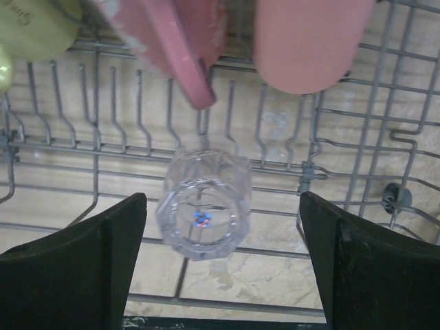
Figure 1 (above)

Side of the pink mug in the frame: right.
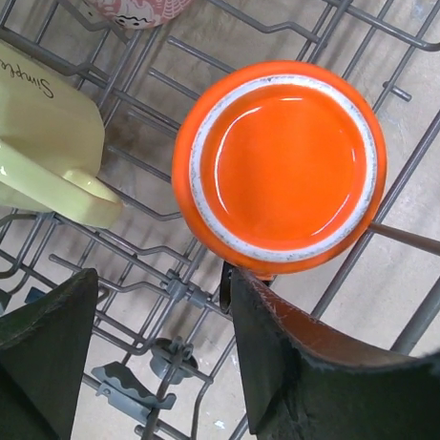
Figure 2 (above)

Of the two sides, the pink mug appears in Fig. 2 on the left.
